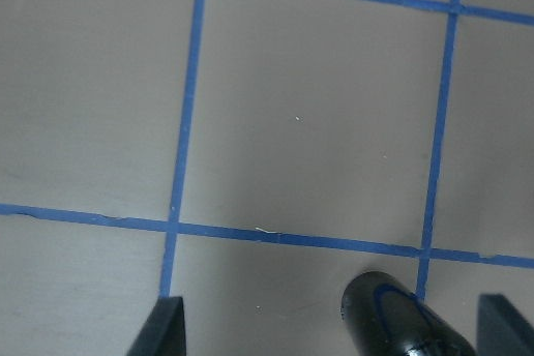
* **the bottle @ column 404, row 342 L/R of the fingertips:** Right.
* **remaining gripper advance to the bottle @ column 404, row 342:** 14.3 cm.
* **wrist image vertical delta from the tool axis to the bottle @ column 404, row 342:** 9.4 cm down.
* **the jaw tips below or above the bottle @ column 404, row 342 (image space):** Above.
